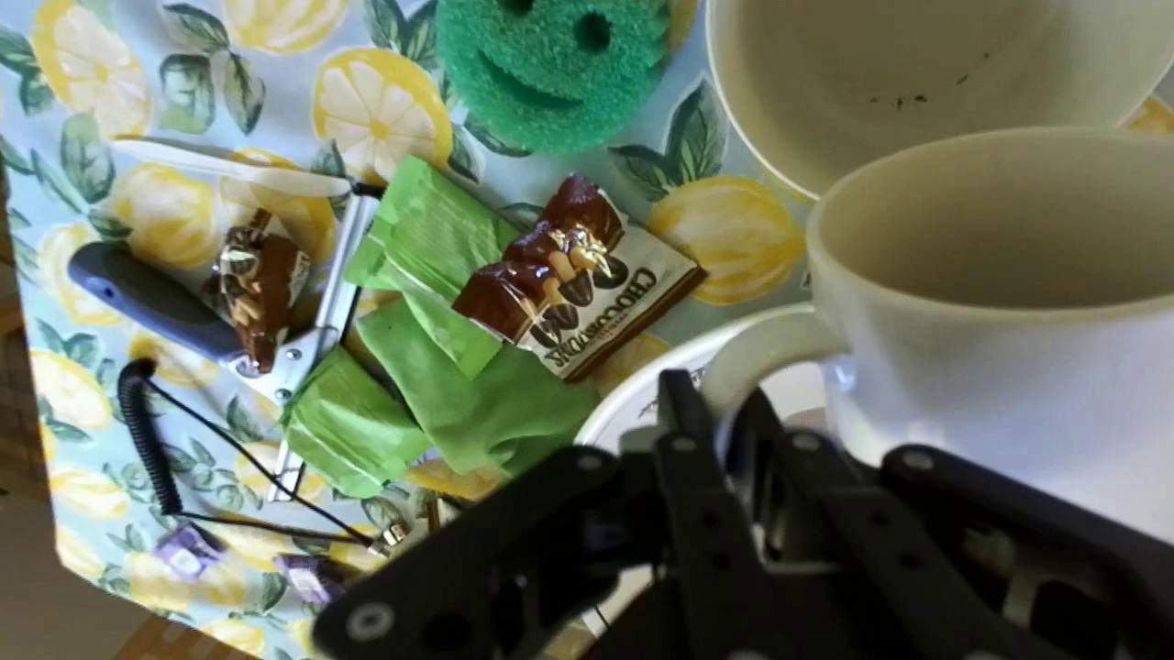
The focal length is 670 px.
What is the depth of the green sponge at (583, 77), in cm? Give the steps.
Physical size ≈ 9.4 cm
Endpoints: (446, 77), (657, 77)
Size in the image = 657 - 446 = 211 px
Distance from the camera = focal length · physical size / size in the image = 670 · 9.4 / 211 = 29.8 cm
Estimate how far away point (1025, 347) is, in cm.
11.7
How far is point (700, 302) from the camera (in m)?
0.361
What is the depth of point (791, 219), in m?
0.328
